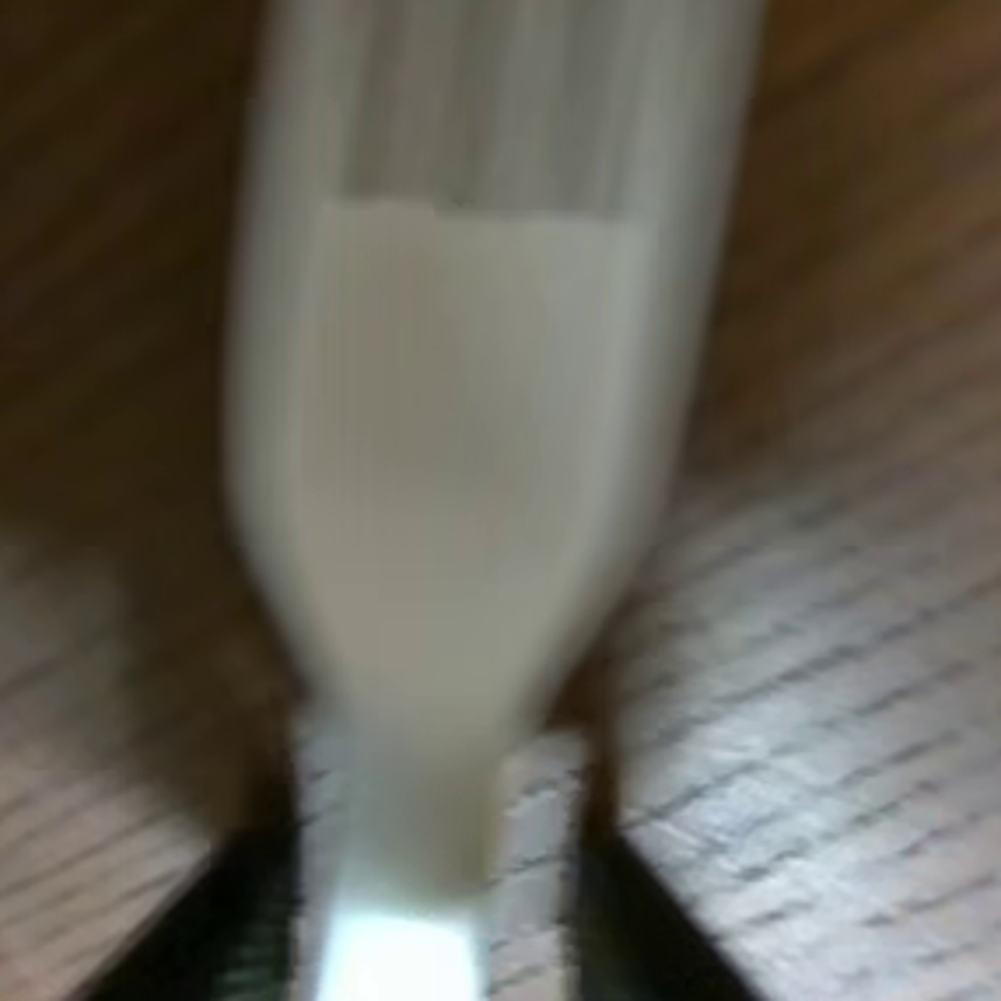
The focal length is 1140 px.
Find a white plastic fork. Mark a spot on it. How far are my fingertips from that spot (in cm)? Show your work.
Where the fingertips would meet: at (421, 916), depth ≈ 9.5 cm
White plastic fork: at (509, 68), depth ≈ 6.6 cm
Ahead = object depth − fingertip depth = 6.6 − 9.5 = -2.9 cm
Right of the fingertips ≈ 0.5 cm
Down from the fingertips ≈ -6.0 cm
Distance = √(ahead² + right² + down²) = √((-2.9)² + 0.5² + (-6.0)²) = 6.7 cm
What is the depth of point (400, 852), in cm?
9.2
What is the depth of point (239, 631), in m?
0.087
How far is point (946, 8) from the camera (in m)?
0.067
